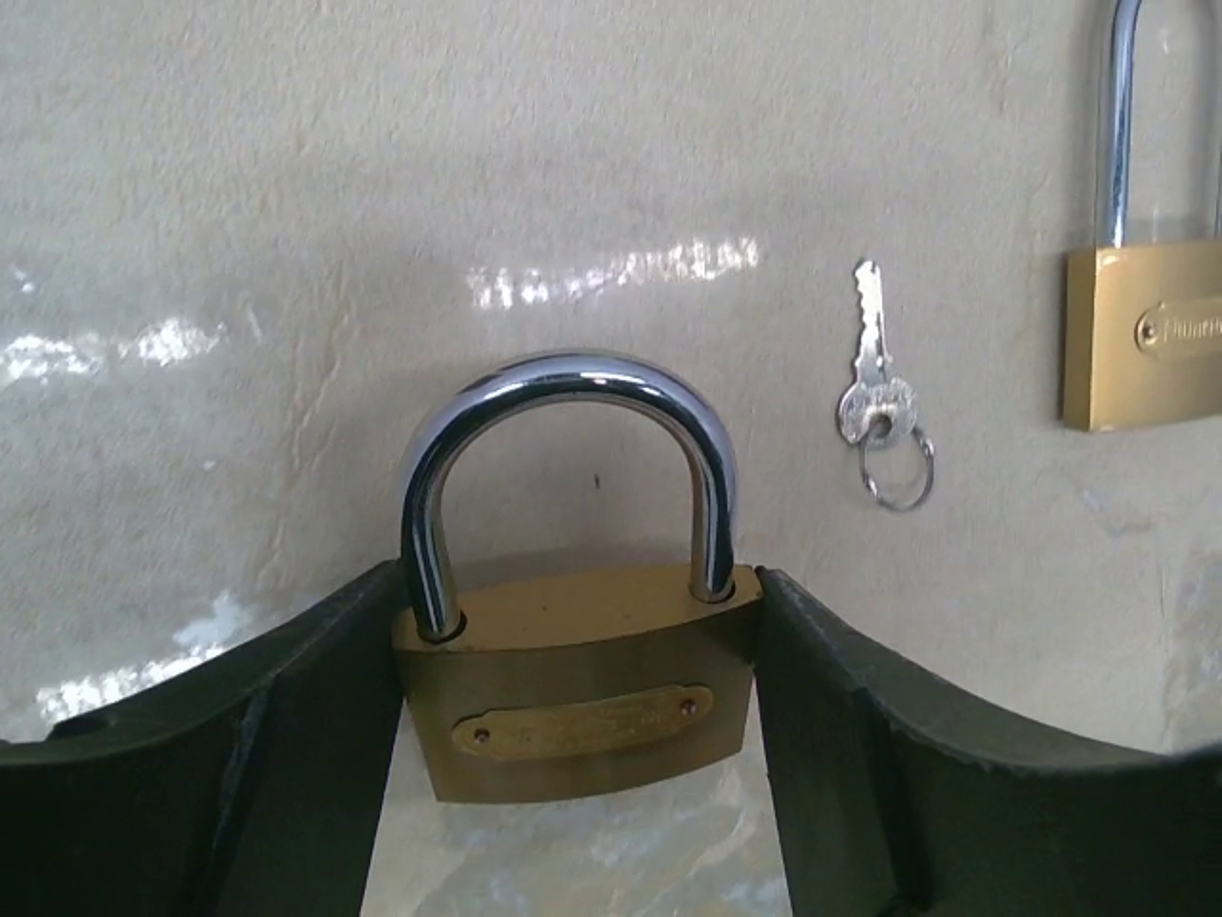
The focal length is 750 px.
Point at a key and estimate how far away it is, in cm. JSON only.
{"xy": [881, 402], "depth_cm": 17.8}
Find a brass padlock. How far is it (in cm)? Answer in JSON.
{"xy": [592, 682], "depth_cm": 12.5}
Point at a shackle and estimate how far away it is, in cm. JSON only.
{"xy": [541, 381], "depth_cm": 10.7}
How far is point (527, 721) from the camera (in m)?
0.13
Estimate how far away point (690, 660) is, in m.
0.13
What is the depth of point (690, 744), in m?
0.14
